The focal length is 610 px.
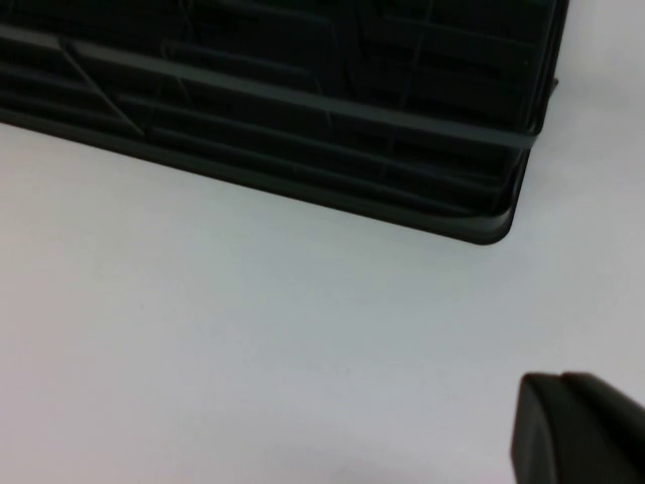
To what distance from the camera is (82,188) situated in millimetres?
391

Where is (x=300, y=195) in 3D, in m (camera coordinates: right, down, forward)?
(-0.012, -0.036, 0.370)

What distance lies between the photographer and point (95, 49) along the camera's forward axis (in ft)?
0.888

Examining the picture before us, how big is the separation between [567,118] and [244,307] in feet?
0.739

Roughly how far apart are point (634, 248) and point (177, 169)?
276 millimetres

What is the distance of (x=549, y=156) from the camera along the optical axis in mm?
368

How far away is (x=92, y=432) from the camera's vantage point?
1.176 ft

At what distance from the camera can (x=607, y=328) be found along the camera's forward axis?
0.343m

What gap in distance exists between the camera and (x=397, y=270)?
0.361 m

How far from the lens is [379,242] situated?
1.200 ft

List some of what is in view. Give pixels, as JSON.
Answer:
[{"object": "rack", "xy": [302, 111]}]

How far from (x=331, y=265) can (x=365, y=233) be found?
2.9cm

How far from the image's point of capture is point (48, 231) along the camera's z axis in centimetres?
38.7

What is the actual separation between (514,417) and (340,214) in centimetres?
15.2

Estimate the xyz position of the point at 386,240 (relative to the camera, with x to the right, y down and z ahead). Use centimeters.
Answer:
(4.0, -0.9, 36.6)
